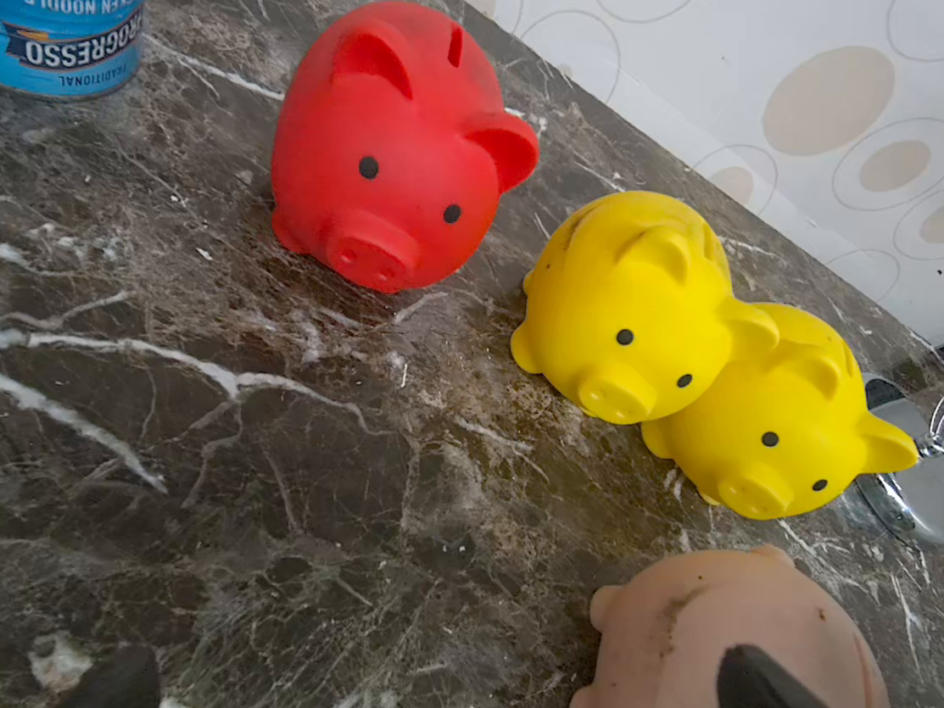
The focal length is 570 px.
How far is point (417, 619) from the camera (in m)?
0.232
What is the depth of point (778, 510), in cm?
29.3
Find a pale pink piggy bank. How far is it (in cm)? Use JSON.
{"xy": [703, 603], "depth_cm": 21.3}
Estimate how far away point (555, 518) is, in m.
0.290
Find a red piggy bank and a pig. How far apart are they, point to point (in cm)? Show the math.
Red piggy bank: pixel (403, 147), depth ≈ 20.7 cm
Pig: pixel (635, 324), depth ≈ 25.5 cm
Difference in the image plane ≈ 11.7 cm
Depth difference = 25.5 - 20.7 = 4.8 cm
Straight-line distance = √(difference in the image plane² + depth difference²) = √(11.7² + 4.8²) = 12.6 cm
